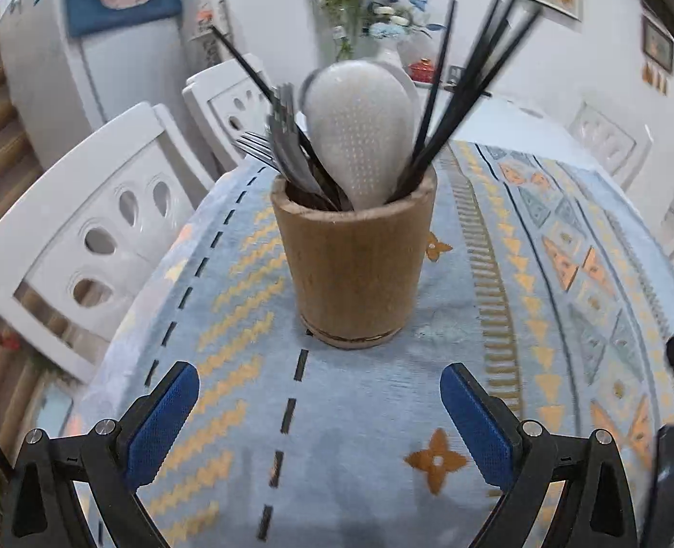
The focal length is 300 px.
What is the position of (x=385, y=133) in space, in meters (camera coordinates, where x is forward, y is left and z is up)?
(0.144, -0.027, 0.076)

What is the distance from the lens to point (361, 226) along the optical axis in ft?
0.46

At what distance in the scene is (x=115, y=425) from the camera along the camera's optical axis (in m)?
0.06

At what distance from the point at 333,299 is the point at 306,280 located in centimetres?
2.1

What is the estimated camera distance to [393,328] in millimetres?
214

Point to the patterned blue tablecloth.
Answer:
(368, 417)

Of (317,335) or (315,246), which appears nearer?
(315,246)

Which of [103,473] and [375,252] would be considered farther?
[375,252]

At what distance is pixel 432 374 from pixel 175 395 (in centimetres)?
18.1

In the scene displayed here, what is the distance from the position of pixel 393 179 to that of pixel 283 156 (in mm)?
63

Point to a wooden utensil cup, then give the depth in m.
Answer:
(352, 259), 0.154 m

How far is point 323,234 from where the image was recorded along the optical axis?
14.4 centimetres

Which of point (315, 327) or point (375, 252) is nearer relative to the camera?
point (375, 252)

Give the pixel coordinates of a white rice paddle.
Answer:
[358,125]

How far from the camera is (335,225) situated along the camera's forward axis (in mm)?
139

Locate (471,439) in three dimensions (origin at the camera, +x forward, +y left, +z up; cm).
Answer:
(8.0, -4.6, -5.5)

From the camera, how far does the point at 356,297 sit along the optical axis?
6.93 inches

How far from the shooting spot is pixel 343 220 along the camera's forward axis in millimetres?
137

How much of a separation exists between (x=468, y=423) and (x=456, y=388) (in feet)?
0.05

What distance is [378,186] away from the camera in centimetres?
16.1
